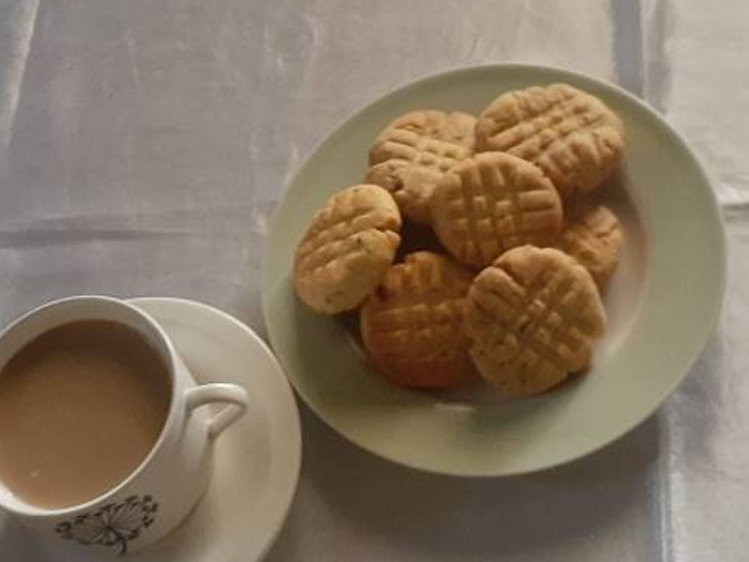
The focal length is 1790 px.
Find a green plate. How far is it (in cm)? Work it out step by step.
Pixel: (635, 301)
Opposite edges: (280, 361), (723, 245)
Size in the image = √((723 - 280)² + (361 - 245)²) = 458 px
True size ≈ 19.2 cm
Distance = focal length × true size / size in the image = 1790 × 19.2 / 458 = 75.0 cm
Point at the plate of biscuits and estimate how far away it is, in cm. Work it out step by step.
Pixel: (492, 268)
Opposite edges: (266, 324), (719, 213)
Size in the image = √((719 - 266)² + (324 - 213)²) = 466 px
True size ≈ 19.6 cm
Distance = focal length × true size / size in the image = 1790 × 19.6 / 466 = 75.3 cm
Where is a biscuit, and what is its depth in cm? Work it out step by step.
Pixel: (555, 134)
Opposite edges: (483, 113), (622, 156)
Size in the image = √((622 - 483)² + (156 - 113)²) = 145 px
True size ≈ 6.3 cm
Distance = focal length × true size / size in the image = 1790 × 6.3 / 145 = 77.8 cm
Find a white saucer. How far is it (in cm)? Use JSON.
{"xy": [186, 551], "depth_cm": 74.3}
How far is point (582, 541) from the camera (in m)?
0.736
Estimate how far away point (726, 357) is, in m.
0.768
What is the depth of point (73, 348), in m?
0.742
